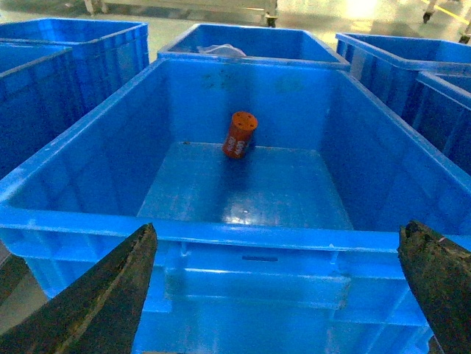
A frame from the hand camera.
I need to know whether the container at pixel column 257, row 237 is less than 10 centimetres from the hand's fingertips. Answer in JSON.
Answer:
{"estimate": true}
